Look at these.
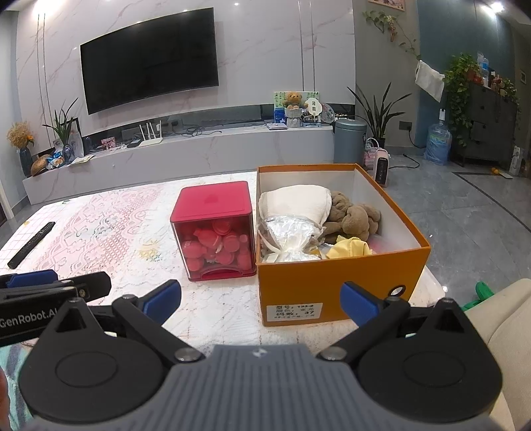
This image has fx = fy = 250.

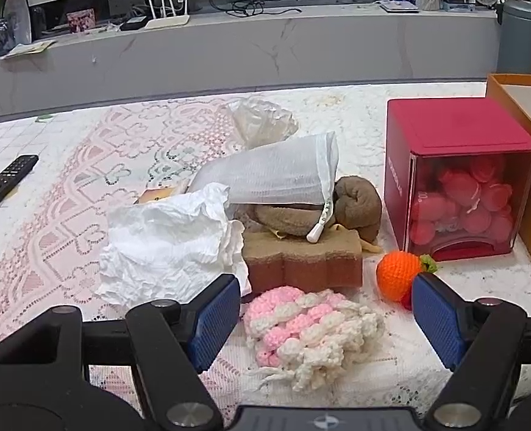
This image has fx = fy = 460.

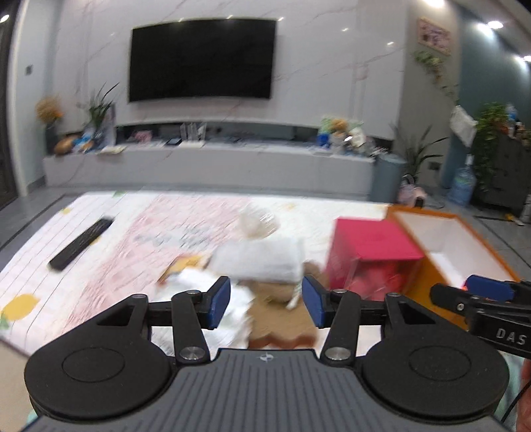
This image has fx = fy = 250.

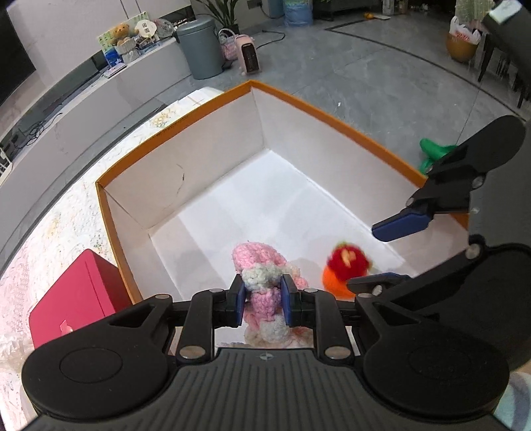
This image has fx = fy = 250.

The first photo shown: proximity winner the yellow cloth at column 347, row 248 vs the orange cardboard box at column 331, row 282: The orange cardboard box.
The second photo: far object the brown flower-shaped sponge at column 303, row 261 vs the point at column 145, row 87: The point at column 145, row 87.
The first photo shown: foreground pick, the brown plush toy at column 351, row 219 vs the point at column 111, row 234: The brown plush toy at column 351, row 219.
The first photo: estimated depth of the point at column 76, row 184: 1.74 m.
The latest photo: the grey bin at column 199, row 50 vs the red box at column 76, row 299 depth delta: 1.03 m.
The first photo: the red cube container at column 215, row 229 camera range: 0.34 m.
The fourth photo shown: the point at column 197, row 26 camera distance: 1.02 m.
